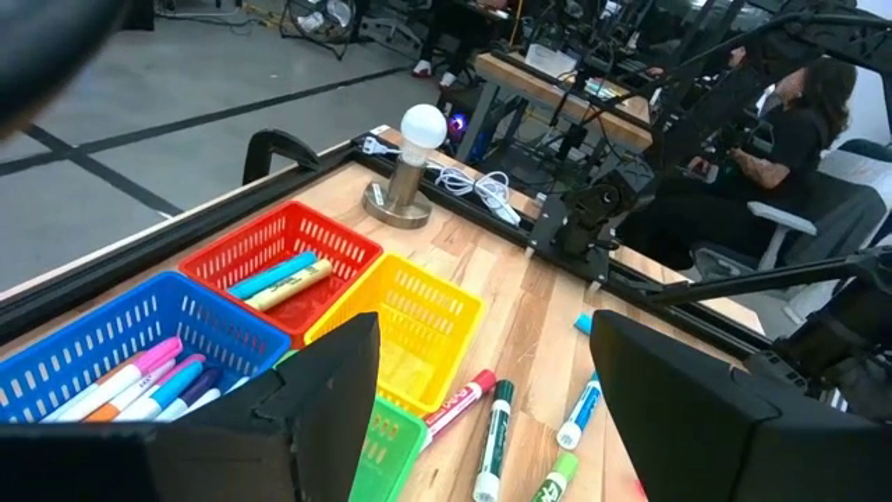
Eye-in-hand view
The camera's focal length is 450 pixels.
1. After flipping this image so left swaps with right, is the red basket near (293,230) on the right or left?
right
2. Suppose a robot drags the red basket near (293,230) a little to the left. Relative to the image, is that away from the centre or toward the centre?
away from the centre
